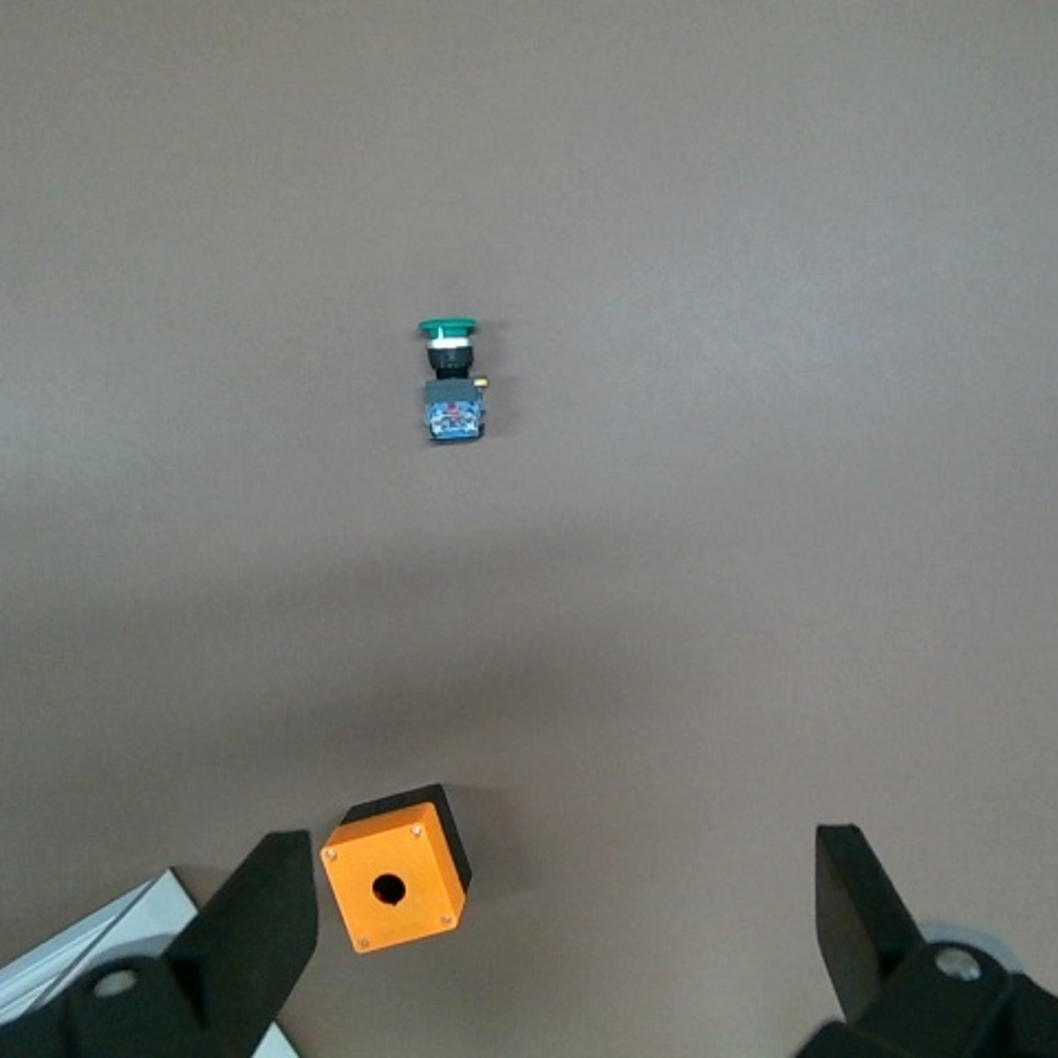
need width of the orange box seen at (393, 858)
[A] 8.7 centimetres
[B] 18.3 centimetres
A

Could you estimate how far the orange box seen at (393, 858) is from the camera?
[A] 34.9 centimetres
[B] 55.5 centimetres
B

